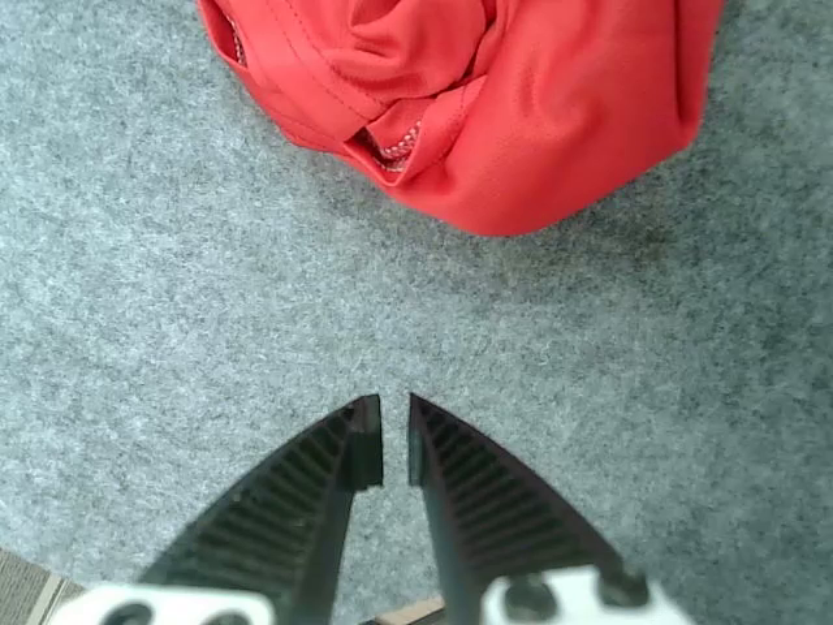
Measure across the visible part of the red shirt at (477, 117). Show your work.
Real span ≈ 12.4 cm
Endpoints: (271, 117), (699, 117)
Apparent span = 699 − 271 = 428 px
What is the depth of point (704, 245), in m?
0.207
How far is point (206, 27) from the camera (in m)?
0.185
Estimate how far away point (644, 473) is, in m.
0.227
